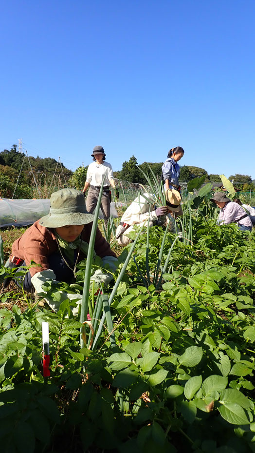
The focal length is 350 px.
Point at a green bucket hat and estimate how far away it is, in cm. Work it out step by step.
Pixel: (66, 209)
Edges: (39, 220), (84, 203)
Size in pixels = √((84 − 39)² + (220 − 203)²) = 48 px
Real size ≈ 30.9 cm
Distance from the camera = focal length × real size / size in pixels = 350 × 30.9 / 48 = 225.3 cm
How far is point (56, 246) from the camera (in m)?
2.427
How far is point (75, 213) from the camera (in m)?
2.193
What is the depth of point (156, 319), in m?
1.414
